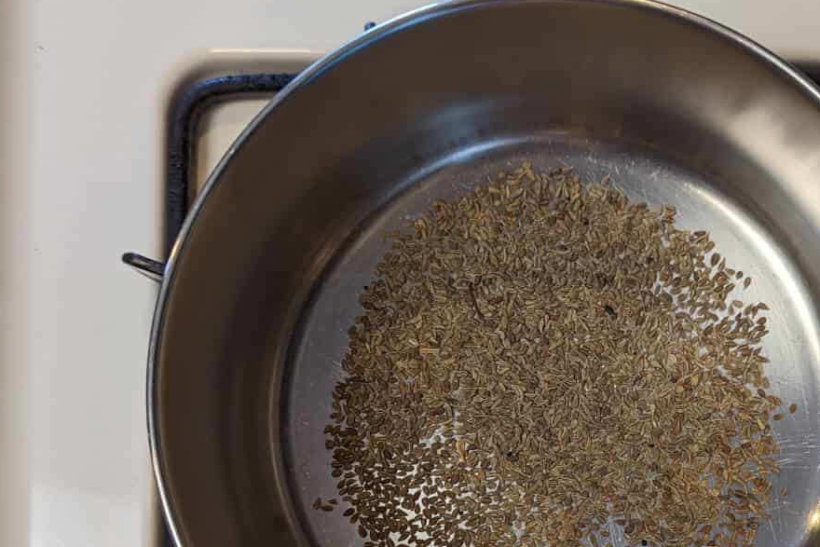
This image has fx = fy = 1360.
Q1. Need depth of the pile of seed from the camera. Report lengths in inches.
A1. 14.6

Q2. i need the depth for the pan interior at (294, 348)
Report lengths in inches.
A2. 14.9

